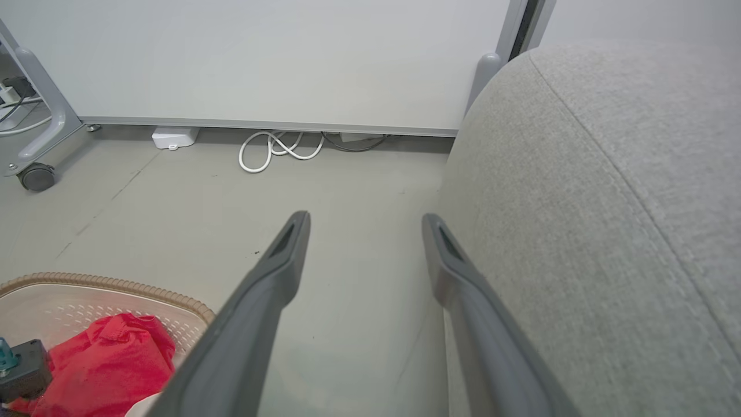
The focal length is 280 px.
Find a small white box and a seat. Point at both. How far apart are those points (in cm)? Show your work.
Small white box: pixel (173, 138), depth ≈ 69.3 cm
Seat: pixel (608, 202), depth ≈ 13.0 cm
Gap across the image ≈ 62.2 cm
Depth gap = 69.3 − 13.0 = 56.3 cm
Distance = √(gap across the image² + depth gap²) = √(62.2² + 56.3²) = 83.9 cm
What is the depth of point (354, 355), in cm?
38.9
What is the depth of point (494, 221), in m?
0.202
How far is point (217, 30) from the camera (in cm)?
51.0
